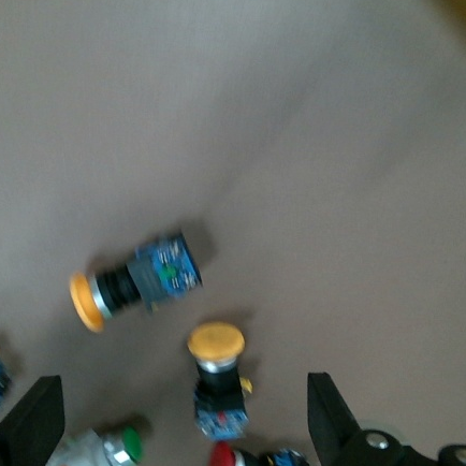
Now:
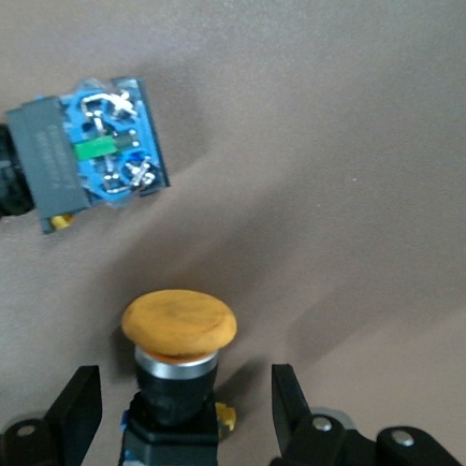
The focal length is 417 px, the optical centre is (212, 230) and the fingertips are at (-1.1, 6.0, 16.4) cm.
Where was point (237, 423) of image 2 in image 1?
[254, 388]
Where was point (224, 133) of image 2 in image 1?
[224, 244]
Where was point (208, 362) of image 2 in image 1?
[232, 362]
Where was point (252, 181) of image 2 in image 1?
[242, 265]
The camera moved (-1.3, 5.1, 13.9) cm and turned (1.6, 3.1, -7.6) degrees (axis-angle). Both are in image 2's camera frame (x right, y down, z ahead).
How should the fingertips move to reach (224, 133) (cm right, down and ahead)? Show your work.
Match in image 1: (224, 244)
Lens distortion: small
With the camera's turn undone = (224, 244) rotated by (-1.6, -3.1, 7.6) degrees = (199, 256)
Shift in y = 256 − 133 = 123 px
Pixels from centre = 256 − 230 = 26 px
Depth = (focal length × move down − pixels from centre × move ahead) / shift = (417 × 5.1 − 26 × 13.9) / 123 = (2126.7 − 361.4) / 123 = 1765.3 / 123 = 14.4 cm
Right of the camera = (x − centre x) × depth / focal length = (224 − 212) × 14.4 / 417 = 0.4 cm
Down from the camera = (y − centre y) × depth / focal length = (133 − 230) × 14.4 / 417 = -3.3 cm
Offset = (right, down, depth) − fingertips = (0.4, -3.3, 14.4) − (-1.1, 6.0, 16.4) = (1.5, -9.3, -2.0) cm
Would closing now pinch that exact spot? no
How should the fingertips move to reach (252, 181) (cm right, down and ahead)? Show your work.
Match in image 1: (242, 265)
Lens distortion: small
With the camera's turn undone = (242, 265) rotated by (-1.6, -3.1, 7.6) degrees = (214, 279)
Shift in y = 279 − 181 = 98 px
Pixels from centre = 279 − 230 = 49 px
Depth = (focal length × move down − pixels from centre × move ahead) / shift = (417 × 5.1 − 49 × 13.9) / 98 = (2126.7 − 681.1) / 98 = 1445.6 / 98 = 14.8 cm
Right of the camera = (x − centre x) × depth / focal length = (252 − 212) × 14.8 / 417 = 1.4 cm
Down from the camera = (y − centre y) × depth / focal length = (181 − 230) × 14.8 / 417 = -1.7 cm
Offset = (right, down, depth) − fingertips = (1.4, -1.7, 14.8) − (-1.1, 6.0, 16.4) = (2.5, -7.7, -1.6) cm
Would closing now pinch that exact spot? no
